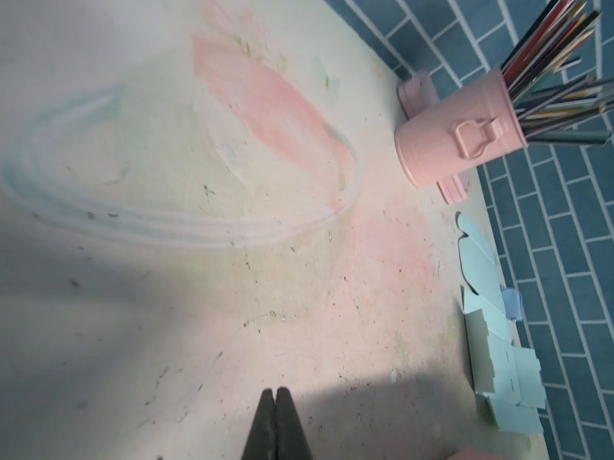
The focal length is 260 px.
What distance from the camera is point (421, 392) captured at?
273 mm

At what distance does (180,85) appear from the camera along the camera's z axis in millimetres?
163

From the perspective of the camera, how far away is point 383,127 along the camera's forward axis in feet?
1.225

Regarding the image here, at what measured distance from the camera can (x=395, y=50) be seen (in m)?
0.463

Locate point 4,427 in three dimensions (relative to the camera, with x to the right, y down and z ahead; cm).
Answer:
(-10.6, 6.4, 7.2)

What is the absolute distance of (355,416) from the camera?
0.643 feet

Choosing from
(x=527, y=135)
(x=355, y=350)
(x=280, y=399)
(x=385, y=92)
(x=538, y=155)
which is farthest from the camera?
(x=538, y=155)

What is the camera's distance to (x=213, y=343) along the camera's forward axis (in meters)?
0.133

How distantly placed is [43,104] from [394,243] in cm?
31.0

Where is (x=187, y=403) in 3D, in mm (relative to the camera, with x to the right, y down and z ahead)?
(-59, 80, 115)

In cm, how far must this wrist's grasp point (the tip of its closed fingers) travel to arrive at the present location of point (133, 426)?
6.7

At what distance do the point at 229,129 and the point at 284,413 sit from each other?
167 mm

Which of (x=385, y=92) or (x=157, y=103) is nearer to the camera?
(x=157, y=103)

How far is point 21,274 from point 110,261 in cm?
3.0

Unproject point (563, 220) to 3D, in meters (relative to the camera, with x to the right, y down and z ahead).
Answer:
(0.571, -0.017, 0.673)

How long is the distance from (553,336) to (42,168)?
0.896 metres

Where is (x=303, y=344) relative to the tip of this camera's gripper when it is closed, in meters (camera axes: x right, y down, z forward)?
(0.010, 0.018, 0.089)

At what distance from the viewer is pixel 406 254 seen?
328 mm

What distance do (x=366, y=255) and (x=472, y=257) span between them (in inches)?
13.14

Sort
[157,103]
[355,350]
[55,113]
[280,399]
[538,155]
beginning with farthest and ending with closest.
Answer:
[538,155] → [355,350] → [157,103] → [55,113] → [280,399]

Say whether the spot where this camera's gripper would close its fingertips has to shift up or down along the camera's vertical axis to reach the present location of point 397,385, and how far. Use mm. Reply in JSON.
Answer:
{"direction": "down", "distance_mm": 80}

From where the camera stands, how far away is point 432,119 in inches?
14.07

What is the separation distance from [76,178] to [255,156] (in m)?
0.111

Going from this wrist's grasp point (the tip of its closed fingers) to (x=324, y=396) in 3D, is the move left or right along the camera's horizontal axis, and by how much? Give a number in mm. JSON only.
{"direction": "right", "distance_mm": 24}

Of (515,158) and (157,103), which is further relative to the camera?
(515,158)

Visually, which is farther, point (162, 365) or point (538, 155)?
point (538, 155)

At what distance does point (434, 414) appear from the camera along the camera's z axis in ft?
0.926
